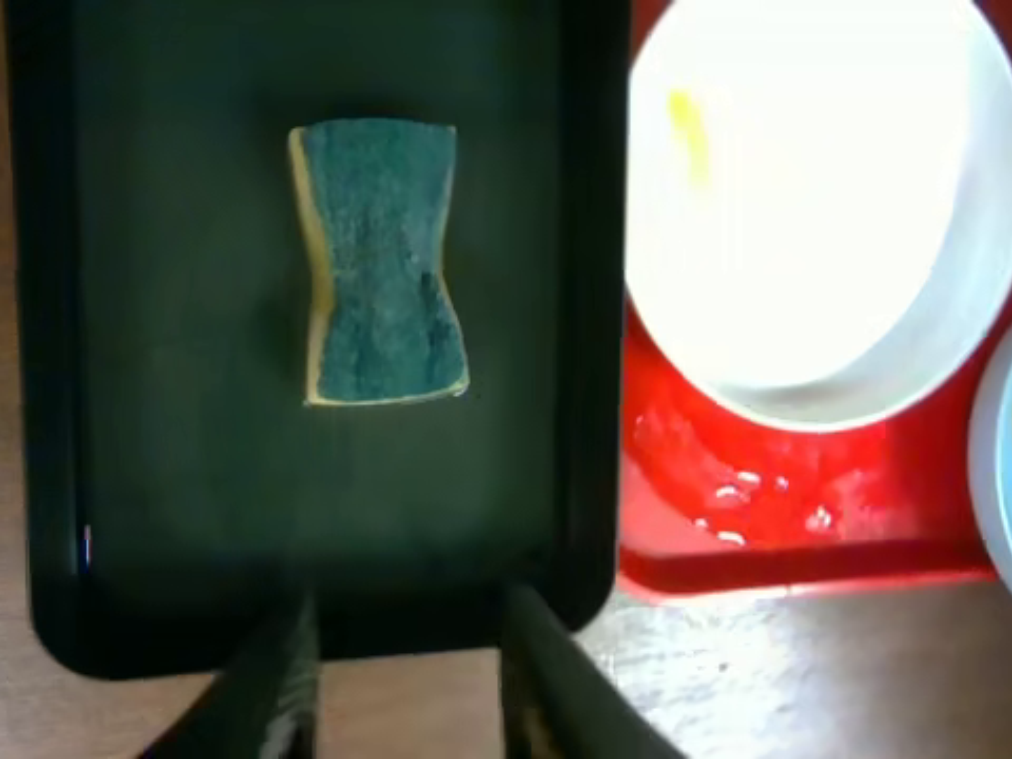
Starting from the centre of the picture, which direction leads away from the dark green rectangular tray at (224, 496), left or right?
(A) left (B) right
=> (B)
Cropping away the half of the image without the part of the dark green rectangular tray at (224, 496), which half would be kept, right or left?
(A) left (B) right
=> (A)
